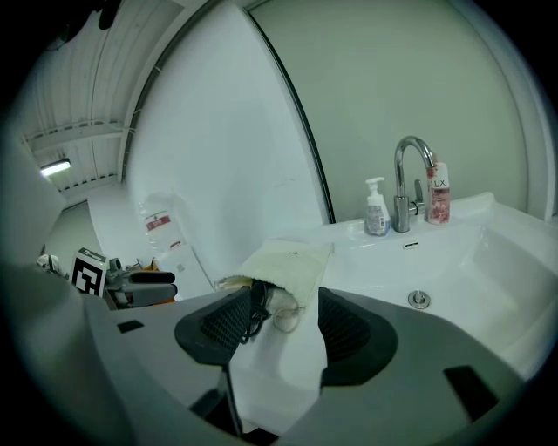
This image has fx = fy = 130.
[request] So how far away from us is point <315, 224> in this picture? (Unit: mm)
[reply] 484 mm.
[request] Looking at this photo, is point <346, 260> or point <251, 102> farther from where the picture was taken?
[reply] Point <251, 102>.
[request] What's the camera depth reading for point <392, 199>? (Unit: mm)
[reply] 454 mm.
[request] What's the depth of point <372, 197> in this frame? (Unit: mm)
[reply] 320 mm.
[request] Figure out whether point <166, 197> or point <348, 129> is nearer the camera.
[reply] Point <348, 129>.
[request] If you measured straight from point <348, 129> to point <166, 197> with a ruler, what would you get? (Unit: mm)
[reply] 1337 mm.
